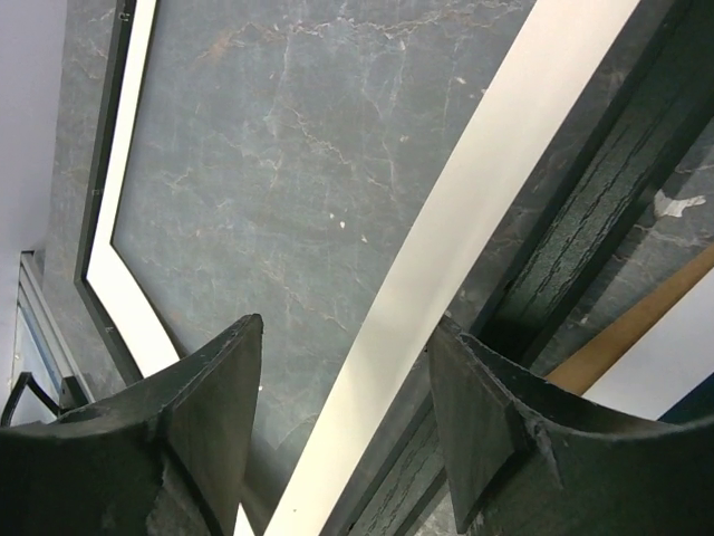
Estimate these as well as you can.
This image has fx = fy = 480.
mat strip pixel = (459, 246)
